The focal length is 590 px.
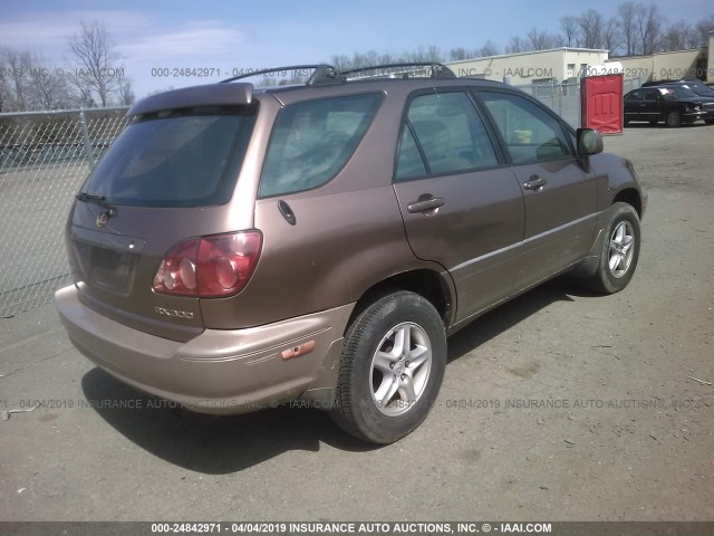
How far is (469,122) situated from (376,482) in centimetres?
219

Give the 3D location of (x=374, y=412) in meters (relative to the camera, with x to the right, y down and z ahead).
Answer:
(0.09, 0.72, 2.92)

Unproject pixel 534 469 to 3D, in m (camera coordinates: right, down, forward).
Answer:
(0.85, 0.96, 2.79)

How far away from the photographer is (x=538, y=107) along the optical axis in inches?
169

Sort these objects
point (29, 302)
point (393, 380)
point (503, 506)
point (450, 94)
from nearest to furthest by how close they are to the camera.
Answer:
point (503, 506)
point (393, 380)
point (450, 94)
point (29, 302)

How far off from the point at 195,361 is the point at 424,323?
4.09 ft

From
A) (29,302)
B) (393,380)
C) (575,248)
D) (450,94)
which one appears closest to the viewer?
(393,380)

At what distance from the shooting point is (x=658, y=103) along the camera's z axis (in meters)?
21.0

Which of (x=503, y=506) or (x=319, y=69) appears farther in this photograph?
(x=319, y=69)

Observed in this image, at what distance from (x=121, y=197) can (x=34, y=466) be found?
149 cm

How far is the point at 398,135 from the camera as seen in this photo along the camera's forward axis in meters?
3.12

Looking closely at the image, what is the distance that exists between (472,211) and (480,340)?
126 centimetres

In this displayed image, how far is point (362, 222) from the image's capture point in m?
2.78

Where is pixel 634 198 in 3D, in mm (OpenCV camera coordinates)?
(2453, -617, 5195)

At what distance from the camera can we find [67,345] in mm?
4598

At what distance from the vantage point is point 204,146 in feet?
8.91

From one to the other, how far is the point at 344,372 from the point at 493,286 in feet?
4.31

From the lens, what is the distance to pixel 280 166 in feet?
8.67

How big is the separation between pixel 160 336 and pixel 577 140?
3.34 metres

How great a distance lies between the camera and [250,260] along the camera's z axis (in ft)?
8.02

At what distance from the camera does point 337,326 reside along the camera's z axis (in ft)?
8.90

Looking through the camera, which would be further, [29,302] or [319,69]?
[29,302]

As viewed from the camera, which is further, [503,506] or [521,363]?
[521,363]
